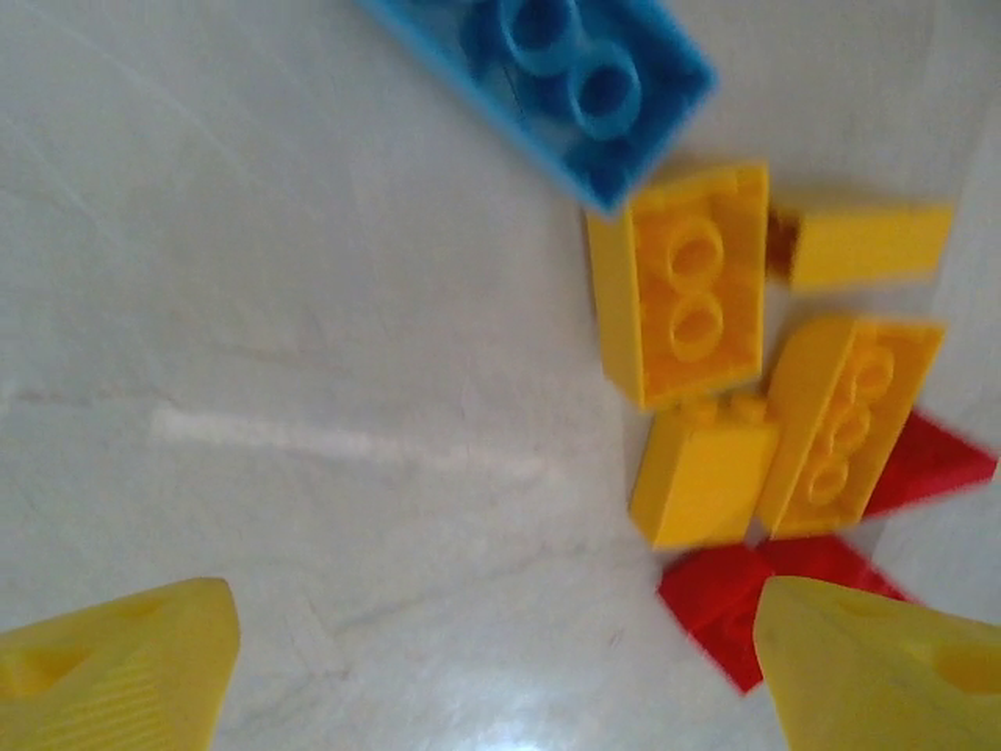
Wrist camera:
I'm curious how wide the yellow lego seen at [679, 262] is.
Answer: About 0.036 metres
